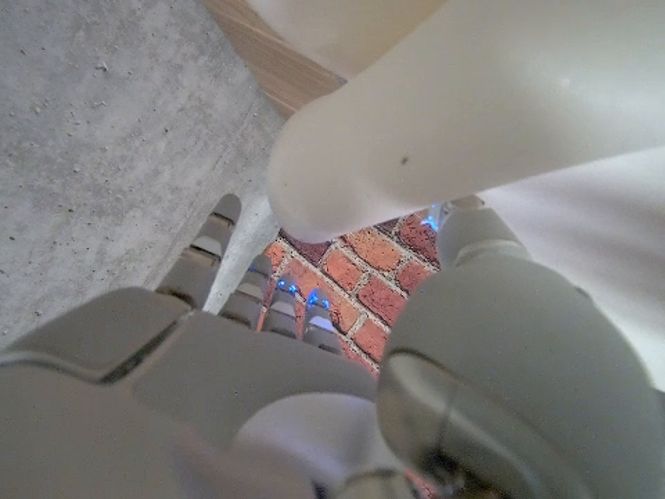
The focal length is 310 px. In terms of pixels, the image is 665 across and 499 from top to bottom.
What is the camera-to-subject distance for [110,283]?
495 mm

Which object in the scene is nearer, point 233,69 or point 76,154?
point 76,154

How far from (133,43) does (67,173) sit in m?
0.168

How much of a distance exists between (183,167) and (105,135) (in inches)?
5.15

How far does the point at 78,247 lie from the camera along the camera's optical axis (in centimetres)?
41.8

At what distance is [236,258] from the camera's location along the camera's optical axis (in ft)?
2.494

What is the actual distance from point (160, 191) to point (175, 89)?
0.491ft

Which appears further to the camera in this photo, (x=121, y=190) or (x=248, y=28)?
(x=121, y=190)

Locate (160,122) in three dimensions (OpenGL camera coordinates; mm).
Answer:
(-249, 168, -430)

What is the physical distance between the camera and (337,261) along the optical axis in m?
0.649

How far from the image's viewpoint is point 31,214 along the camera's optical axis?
0.351 m

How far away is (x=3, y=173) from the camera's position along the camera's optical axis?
1.022ft

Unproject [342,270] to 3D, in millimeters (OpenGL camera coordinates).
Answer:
(19, -42, -644)

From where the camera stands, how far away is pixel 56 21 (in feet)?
0.957

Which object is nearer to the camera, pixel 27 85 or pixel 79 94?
pixel 27 85

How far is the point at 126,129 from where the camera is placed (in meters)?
0.396

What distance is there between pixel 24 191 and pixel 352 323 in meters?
0.532

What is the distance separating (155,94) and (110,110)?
62 millimetres

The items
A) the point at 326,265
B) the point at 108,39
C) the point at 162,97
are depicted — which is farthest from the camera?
the point at 326,265

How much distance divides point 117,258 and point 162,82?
0.872 feet

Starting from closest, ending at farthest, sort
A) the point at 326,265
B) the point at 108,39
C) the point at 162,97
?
the point at 108,39, the point at 162,97, the point at 326,265

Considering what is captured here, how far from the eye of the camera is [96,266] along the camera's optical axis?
458 millimetres

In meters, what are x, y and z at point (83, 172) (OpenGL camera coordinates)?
(-0.322, 0.091, -0.377)
